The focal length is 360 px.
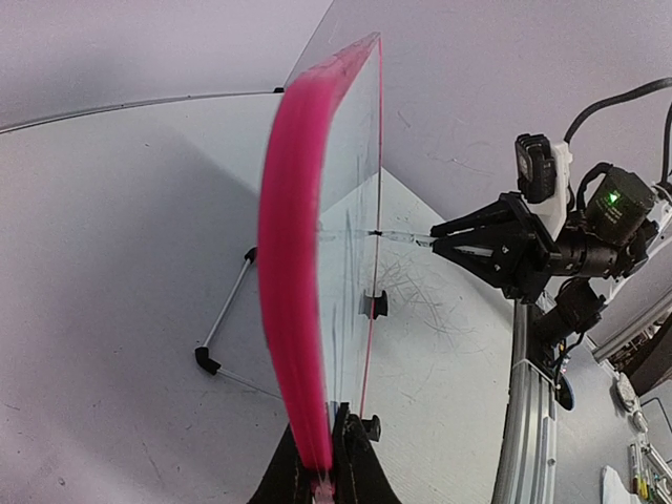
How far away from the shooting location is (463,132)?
69.9 cm

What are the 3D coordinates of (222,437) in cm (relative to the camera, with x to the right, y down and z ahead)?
(-7.9, 14.5, 23.6)

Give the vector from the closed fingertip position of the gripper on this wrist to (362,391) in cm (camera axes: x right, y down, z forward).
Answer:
(3.5, 9.2, 23.9)

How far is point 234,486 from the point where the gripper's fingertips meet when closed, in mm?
184

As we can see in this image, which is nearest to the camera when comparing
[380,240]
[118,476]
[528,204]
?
[118,476]

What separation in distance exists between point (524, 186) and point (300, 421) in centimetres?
28.0

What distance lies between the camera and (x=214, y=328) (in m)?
0.30

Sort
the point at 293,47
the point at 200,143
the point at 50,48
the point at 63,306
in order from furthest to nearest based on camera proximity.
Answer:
the point at 293,47, the point at 200,143, the point at 50,48, the point at 63,306

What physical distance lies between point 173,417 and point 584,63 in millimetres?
844

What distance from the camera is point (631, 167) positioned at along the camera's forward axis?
0.55 metres

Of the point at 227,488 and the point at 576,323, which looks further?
the point at 576,323

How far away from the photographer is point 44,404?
0.18 meters

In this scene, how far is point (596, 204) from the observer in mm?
264

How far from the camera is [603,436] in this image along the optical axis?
1.584ft

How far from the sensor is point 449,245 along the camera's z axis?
0.990 feet

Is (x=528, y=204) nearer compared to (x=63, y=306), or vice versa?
(x=63, y=306)

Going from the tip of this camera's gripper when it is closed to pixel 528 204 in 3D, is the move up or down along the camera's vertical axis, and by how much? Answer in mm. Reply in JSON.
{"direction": "up", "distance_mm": 87}

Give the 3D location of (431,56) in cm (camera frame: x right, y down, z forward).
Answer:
(22.1, -40.4, 66.9)

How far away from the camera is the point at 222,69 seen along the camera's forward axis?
0.62 m

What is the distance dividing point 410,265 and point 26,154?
549mm

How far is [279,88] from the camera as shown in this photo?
0.83 m

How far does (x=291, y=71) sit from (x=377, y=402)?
775 mm

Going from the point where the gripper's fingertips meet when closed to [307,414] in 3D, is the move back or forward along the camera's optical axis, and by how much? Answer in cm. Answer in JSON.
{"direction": "back", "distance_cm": 4.1}

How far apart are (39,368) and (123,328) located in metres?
0.08

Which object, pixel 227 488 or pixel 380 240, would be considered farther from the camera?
pixel 380 240

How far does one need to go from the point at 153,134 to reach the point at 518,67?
2.226ft

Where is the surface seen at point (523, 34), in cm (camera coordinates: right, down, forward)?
(39.5, -42.6, 55.9)
